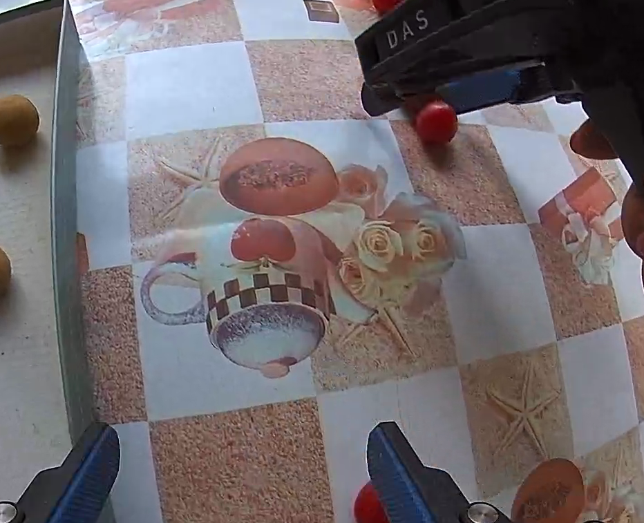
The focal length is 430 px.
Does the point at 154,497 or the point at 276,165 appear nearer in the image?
the point at 154,497

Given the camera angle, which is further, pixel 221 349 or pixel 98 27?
pixel 98 27

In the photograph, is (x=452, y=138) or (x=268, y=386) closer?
(x=268, y=386)

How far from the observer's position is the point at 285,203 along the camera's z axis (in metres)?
0.183

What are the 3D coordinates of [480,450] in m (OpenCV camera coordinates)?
(0.073, 0.079, 0.165)

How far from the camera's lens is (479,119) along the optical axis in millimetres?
232

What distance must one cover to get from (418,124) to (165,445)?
0.611ft

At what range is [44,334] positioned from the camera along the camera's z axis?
0.138 metres

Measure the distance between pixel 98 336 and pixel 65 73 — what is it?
0.123 meters

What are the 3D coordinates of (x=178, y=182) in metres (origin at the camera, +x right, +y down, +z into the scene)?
(-0.061, -0.035, 0.175)

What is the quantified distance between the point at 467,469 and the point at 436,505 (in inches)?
4.05

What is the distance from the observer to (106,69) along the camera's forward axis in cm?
19.1

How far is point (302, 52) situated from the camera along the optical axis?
0.722ft

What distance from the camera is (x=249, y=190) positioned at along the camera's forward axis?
0.596 ft

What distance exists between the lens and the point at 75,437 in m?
0.103

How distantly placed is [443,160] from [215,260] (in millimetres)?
128

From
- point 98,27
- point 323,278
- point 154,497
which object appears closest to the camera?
point 154,497

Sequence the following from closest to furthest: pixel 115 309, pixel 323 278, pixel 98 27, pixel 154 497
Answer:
pixel 154 497, pixel 115 309, pixel 323 278, pixel 98 27

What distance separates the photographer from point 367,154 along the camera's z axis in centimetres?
20.2

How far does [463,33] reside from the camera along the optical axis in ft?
0.315

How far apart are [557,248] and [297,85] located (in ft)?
0.537

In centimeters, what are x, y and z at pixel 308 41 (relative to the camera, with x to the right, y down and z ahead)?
(-0.3, -12.7, 22.4)

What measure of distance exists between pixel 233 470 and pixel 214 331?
5.4 centimetres
